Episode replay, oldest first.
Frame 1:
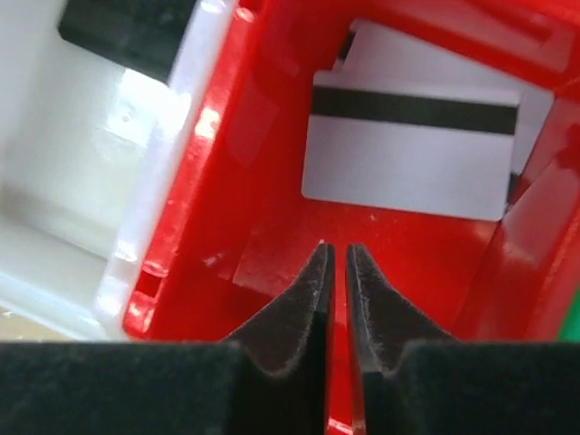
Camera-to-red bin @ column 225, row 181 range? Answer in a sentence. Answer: I'd estimate 17.1 cm.
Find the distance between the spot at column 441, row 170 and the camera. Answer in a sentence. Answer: I'd say 20.9 cm.
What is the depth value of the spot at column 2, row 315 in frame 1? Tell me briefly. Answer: Roughly 26.6 cm.
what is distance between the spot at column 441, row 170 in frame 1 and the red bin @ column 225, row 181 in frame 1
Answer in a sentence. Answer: The distance is about 9.3 cm.
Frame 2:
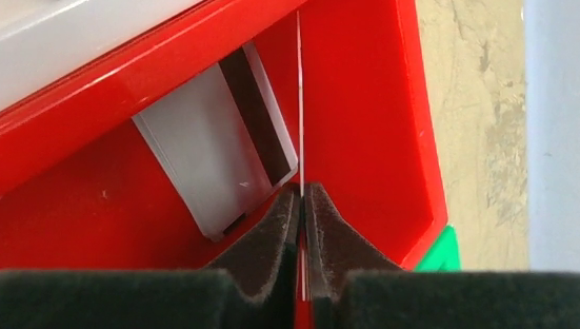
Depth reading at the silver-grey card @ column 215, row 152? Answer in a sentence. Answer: That's 18.7 cm.
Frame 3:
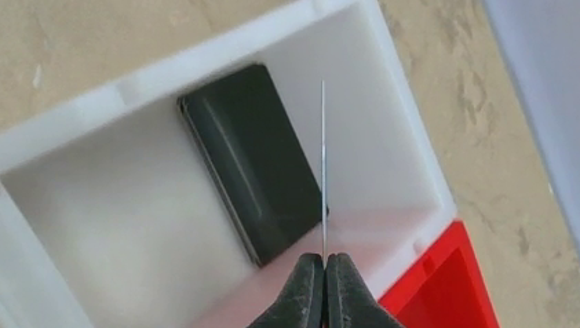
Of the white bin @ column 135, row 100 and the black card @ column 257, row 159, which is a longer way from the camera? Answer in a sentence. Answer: The black card is further away.
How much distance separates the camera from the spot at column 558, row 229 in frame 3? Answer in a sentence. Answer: It's about 50.6 cm away.
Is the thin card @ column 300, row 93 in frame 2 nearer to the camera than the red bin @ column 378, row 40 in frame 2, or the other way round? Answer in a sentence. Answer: It looks like the red bin is nearer.
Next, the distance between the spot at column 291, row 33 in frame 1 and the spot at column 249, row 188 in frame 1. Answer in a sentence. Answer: They're about 5.9 cm apart.
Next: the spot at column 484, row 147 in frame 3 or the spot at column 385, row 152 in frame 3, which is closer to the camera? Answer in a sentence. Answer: Pretty sure it's the spot at column 385, row 152 in frame 3.
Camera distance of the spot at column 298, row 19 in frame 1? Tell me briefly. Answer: Roughly 17.2 cm from the viewpoint.
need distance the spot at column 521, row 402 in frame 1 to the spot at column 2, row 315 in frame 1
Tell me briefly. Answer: ~28.3 cm
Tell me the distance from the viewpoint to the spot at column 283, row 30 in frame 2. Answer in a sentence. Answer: It's roughly 16.6 cm from the lens.
